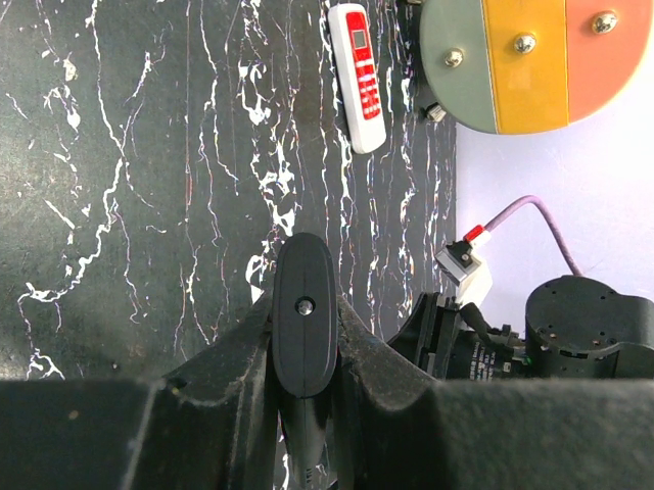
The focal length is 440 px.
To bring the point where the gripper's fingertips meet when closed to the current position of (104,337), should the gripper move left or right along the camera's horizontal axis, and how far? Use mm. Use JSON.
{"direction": "left", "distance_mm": 102}

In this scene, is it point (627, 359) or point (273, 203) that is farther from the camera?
point (273, 203)

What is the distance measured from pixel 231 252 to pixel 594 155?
66.8 cm

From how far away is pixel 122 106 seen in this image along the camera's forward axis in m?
0.220

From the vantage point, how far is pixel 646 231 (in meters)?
0.683

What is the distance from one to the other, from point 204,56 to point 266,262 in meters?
0.142

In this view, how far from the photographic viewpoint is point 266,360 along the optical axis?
9.1 cm

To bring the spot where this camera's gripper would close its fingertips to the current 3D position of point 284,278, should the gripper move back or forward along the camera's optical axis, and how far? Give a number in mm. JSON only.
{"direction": "back", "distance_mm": 49}

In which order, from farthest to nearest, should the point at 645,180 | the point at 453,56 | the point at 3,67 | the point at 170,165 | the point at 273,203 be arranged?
the point at 645,180
the point at 453,56
the point at 273,203
the point at 170,165
the point at 3,67

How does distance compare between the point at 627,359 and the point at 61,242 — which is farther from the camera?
the point at 627,359

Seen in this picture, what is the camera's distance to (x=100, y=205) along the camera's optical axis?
0.687 ft

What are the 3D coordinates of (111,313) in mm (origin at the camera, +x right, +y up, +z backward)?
(-107, -34, -215)

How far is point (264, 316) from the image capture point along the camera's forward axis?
0.117 metres

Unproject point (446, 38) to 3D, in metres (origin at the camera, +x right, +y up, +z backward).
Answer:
(0.141, 0.246, -0.530)

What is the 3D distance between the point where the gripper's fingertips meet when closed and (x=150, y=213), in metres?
0.128

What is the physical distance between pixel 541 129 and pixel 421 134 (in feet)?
0.482

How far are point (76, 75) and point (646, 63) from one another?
794mm

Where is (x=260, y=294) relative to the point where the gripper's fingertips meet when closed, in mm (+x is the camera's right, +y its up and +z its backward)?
(-41, -16, -166)

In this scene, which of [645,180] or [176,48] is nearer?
[176,48]

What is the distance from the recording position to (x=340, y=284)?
419 mm

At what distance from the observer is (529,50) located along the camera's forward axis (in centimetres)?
50.0

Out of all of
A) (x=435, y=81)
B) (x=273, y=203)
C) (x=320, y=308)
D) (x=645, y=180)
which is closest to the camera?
(x=320, y=308)

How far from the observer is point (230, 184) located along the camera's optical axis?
0.288m

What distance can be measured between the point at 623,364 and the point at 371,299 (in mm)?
248

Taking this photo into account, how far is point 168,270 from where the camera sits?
245mm

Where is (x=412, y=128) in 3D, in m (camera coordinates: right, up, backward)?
(0.111, 0.153, -0.583)
